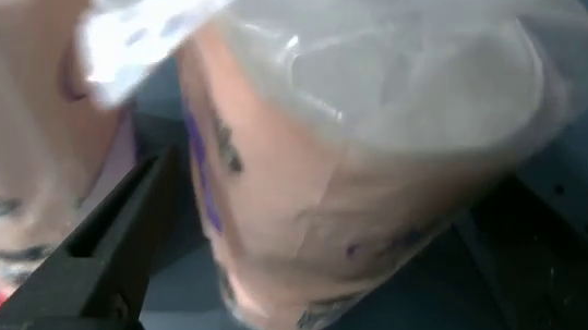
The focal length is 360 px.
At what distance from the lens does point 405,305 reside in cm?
23.2

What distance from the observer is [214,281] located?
0.706ft

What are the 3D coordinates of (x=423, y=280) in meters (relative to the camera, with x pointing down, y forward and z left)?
(0.077, 0.241, -0.086)

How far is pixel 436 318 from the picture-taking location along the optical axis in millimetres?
229

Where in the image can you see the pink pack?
[376, 167]

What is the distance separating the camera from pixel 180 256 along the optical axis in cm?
22.0

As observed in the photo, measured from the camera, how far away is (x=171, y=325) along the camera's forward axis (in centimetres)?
20.0

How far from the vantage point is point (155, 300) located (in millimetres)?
206

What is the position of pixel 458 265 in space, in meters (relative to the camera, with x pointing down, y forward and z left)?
(0.068, 0.246, -0.111)

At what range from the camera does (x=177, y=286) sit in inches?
8.31

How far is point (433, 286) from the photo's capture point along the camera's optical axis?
23.9 cm
